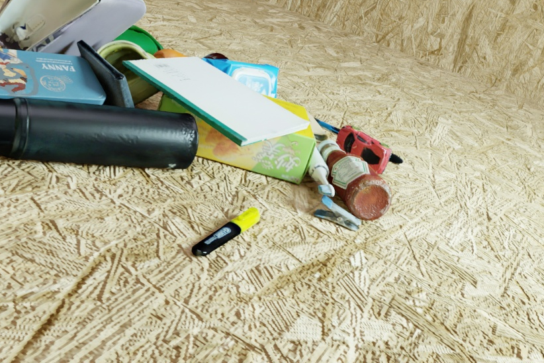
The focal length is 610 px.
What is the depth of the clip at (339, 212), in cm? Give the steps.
Edges: (317, 209), (357, 229)
Physical size parallel to the image plane: about 5.5 cm
Size in the image = sqrt((357 - 317)^2 + (229 - 209)^2) = 45 px
Depth = focal length * physical size / size in the image = 610 * 5.5 / 45 = 74.6 cm
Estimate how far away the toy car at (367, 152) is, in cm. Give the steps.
Edges: (339, 130), (387, 163)
Physical size parallel to the image plane: about 9.4 cm
Size in the image = sqrt((387 - 339)^2 + (163 - 130)^2) = 58 px
Depth = focal length * physical size / size in the image = 610 * 9.4 / 58 = 98.9 cm
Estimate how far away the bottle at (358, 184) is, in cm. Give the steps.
Edges: (317, 145), (385, 213)
Physical size parallel to the image plane: about 13.1 cm
Size in the image = sqrt((385 - 317)^2 + (213 - 145)^2) = 96 px
Depth = focal length * physical size / size in the image = 610 * 13.1 / 96 = 83.2 cm
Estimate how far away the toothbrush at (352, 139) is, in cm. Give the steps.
Edges: (315, 119), (402, 163)
Physical size parallel to the image plane: about 17.3 cm
Size in the image = sqrt((402 - 315)^2 + (163 - 119)^2) = 97 px
Depth = focal length * physical size / size in the image = 610 * 17.3 / 97 = 108.8 cm
